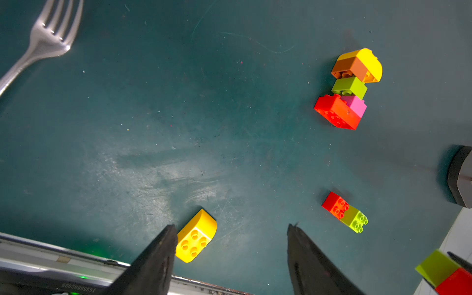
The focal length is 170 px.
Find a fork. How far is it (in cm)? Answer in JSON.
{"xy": [50, 42], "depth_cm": 14.6}
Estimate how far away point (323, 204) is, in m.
0.299
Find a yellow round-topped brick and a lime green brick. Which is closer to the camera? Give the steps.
Yellow round-topped brick: at (197, 232), depth ~ 20.6 cm
Lime green brick: at (348, 86), depth ~ 22.9 cm
Compare the depths: 20.6 < 22.9
Closer: yellow round-topped brick
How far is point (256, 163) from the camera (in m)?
0.239
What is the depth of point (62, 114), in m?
0.160
